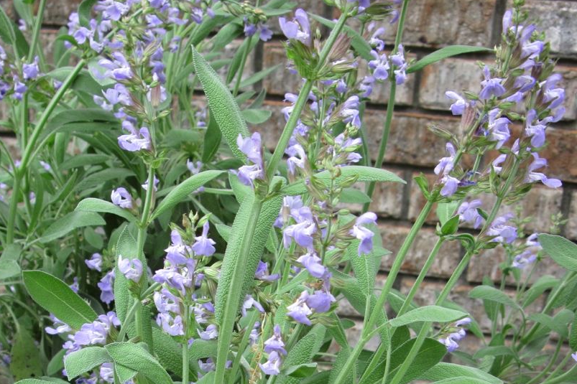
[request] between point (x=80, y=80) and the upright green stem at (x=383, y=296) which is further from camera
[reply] point (x=80, y=80)
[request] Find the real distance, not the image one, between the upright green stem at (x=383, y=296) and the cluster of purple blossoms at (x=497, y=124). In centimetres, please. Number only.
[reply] 12.1
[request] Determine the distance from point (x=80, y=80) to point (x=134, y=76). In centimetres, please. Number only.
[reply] 29.1
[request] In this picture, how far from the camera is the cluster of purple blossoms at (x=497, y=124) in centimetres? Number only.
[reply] 73.9
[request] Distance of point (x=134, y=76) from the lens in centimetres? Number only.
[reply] 76.9
